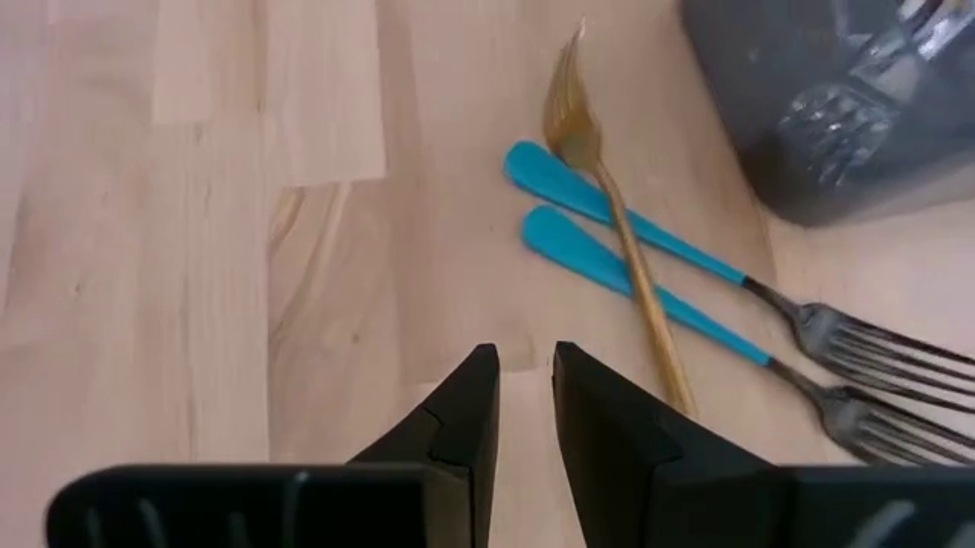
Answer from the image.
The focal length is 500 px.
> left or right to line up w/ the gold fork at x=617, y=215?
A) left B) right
B)
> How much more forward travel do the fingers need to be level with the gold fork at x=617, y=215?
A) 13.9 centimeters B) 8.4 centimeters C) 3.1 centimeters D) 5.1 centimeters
B)
